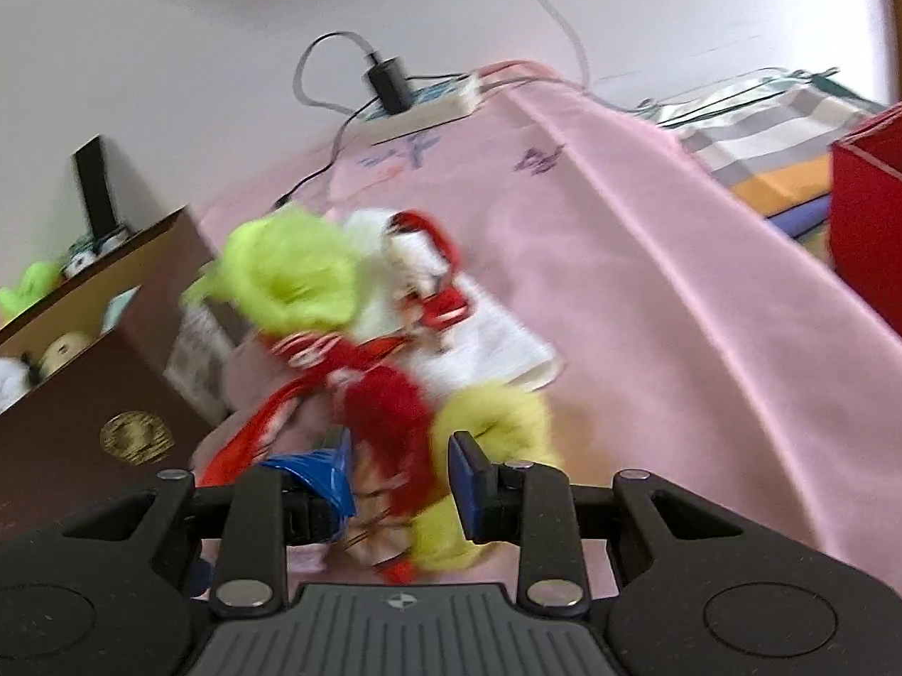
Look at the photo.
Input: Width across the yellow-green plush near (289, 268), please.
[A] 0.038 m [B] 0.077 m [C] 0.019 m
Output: B
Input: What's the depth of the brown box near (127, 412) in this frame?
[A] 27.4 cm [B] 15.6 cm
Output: A
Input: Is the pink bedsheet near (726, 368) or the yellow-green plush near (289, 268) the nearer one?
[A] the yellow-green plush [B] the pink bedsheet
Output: B
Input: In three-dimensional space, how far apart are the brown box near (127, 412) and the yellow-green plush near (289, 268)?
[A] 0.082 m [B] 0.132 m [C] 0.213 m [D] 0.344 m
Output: B
